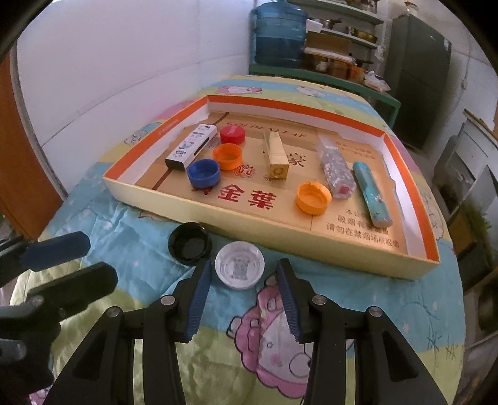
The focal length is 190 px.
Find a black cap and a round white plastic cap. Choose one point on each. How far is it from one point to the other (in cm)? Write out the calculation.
Black cap: pixel (190, 243), depth ≈ 13.5 cm
Round white plastic cap: pixel (240, 265), depth ≈ 11.9 cm
Offset in the image plane ≈ 3.8 cm
Depth offset = 13.5 − 11.9 = 1.6 cm
Straight-line distance = √(offset in the image plane² + depth offset²) = √(3.8² + 1.6²) = 4.1 cm
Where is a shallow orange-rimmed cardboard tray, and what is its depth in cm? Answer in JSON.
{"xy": [280, 231], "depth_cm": 11.4}
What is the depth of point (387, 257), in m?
0.10
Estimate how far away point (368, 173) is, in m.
0.17
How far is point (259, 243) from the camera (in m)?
0.13
